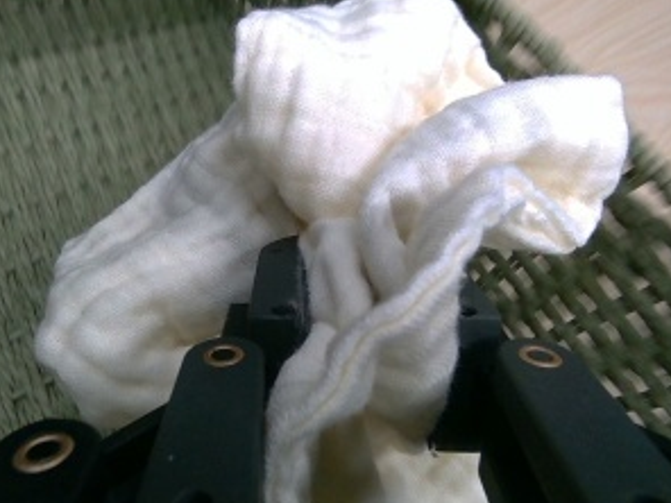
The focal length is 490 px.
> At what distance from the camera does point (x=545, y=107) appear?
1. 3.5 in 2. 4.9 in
1. 3.5 in
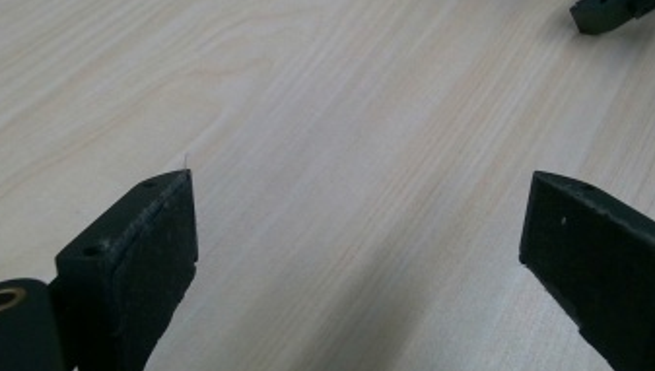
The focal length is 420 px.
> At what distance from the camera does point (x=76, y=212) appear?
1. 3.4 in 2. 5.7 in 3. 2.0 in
2. 5.7 in
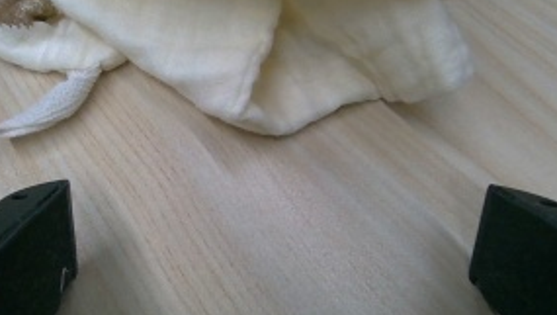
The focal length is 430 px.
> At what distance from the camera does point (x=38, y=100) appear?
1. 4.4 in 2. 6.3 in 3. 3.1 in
1. 4.4 in
